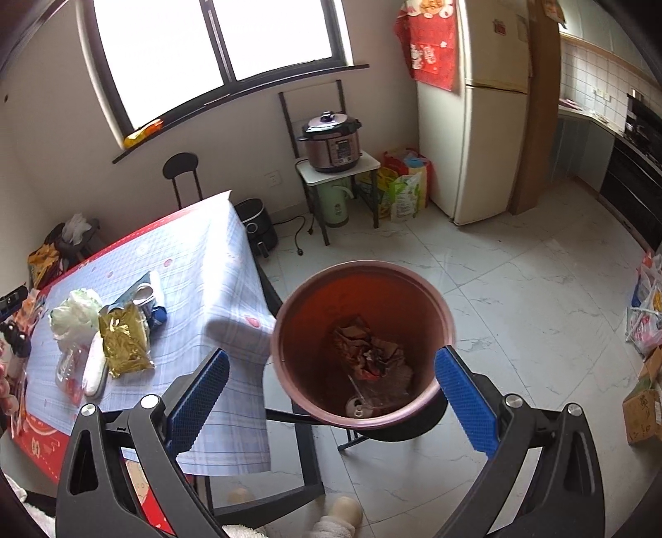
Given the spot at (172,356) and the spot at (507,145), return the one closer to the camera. the spot at (172,356)
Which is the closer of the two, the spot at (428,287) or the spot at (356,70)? the spot at (428,287)
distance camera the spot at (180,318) 35.9 centimetres
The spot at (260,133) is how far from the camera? 124.1 centimetres
